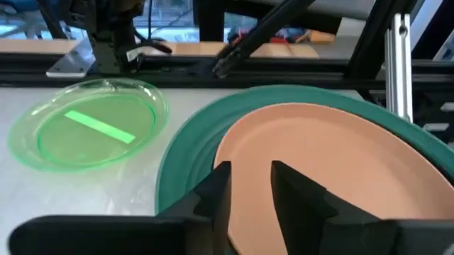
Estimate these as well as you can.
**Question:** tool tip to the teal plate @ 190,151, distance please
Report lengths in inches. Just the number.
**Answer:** 3.6

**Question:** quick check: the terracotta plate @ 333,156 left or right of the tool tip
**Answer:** right

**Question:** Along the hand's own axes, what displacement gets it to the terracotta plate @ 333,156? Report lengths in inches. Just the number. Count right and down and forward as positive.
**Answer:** (3.6, 1.7, 4.0)

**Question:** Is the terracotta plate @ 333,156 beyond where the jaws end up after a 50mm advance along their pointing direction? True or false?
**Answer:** true

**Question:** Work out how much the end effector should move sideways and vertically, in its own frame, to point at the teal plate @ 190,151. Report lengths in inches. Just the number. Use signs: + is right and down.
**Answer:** (-1.7, 1.1)

